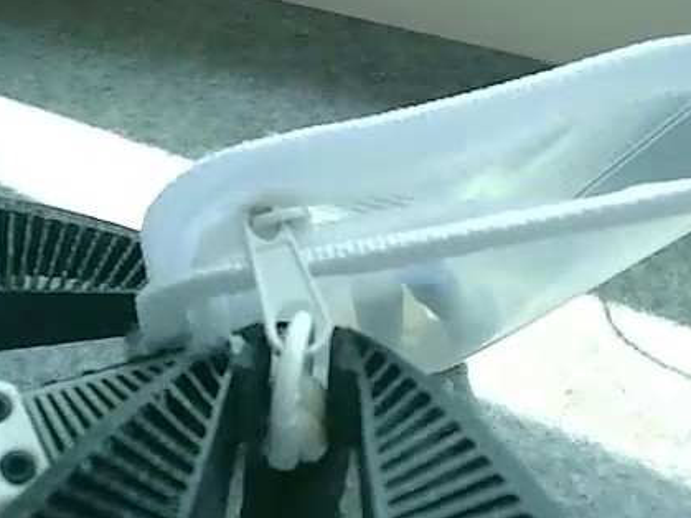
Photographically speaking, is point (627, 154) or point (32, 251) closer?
point (32, 251)

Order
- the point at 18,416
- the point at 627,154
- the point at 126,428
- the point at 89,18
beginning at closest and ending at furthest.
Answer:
the point at 126,428
the point at 18,416
the point at 627,154
the point at 89,18

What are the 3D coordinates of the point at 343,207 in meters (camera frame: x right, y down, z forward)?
(0.000, -0.010, 0.148)

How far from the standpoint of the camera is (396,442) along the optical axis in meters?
0.098

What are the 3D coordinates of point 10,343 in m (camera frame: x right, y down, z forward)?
(-0.070, 0.018, 0.157)

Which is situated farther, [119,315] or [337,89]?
[337,89]

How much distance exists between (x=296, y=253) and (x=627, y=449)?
21.7 cm

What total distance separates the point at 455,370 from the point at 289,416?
0.707 ft

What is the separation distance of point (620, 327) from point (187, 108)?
0.920ft

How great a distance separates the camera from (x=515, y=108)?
0.145 m

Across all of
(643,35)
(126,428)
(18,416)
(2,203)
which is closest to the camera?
(126,428)

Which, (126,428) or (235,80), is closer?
(126,428)

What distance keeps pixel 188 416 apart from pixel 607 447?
0.240m

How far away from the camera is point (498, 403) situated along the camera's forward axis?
316mm

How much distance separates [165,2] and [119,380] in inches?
18.57

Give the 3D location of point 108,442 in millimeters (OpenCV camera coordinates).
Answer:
(-30, 23, 96)

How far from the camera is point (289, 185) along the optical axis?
0.455ft

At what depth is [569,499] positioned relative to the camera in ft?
0.950

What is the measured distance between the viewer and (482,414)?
0.312 meters

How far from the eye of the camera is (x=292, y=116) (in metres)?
0.451

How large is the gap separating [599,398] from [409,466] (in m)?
0.247

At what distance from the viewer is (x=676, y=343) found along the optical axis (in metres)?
0.335

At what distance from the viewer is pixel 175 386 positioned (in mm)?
109
